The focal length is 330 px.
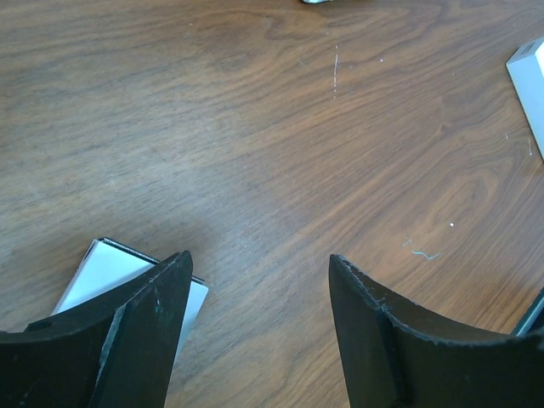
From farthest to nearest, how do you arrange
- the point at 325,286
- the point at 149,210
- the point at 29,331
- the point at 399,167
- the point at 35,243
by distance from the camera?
the point at 399,167 → the point at 325,286 → the point at 149,210 → the point at 35,243 → the point at 29,331

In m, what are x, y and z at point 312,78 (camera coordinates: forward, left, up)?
(0.251, -0.026, 0.097)

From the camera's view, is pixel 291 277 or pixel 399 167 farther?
pixel 399 167

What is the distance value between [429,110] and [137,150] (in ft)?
0.90

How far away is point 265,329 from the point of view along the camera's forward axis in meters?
0.22

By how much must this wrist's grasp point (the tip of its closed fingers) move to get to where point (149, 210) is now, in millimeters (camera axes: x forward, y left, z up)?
(37, 64, 22)

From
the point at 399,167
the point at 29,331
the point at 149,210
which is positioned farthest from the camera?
the point at 399,167

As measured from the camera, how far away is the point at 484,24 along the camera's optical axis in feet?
1.29

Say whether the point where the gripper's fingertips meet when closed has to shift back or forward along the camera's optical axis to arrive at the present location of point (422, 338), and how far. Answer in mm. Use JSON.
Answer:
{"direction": "back", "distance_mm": 88}

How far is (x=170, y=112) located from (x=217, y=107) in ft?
0.10

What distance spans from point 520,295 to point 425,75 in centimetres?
29.2

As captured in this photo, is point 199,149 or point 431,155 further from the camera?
point 431,155

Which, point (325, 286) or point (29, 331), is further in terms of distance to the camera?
point (325, 286)

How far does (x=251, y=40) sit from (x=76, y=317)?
206 mm

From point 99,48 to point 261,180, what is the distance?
0.388 feet

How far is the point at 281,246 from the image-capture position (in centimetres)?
22.8

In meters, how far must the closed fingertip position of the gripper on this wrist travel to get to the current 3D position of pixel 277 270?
0.08

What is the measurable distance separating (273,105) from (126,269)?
0.14 metres

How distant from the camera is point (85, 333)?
0.216 feet

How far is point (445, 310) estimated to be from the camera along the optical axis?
0.32 metres

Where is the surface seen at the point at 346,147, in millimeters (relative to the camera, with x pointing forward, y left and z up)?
(265, -55, 47)

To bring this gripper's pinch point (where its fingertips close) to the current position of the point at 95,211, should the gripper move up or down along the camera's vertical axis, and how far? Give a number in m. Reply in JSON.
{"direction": "up", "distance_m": 0.022}

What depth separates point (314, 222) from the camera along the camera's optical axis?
0.800ft

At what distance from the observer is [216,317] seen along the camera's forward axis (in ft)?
0.66

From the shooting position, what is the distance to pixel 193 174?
0.20 metres

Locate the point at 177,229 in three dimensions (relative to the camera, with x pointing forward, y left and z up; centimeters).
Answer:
(19.3, 5.8, -1.3)

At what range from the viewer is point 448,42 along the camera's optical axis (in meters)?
0.35
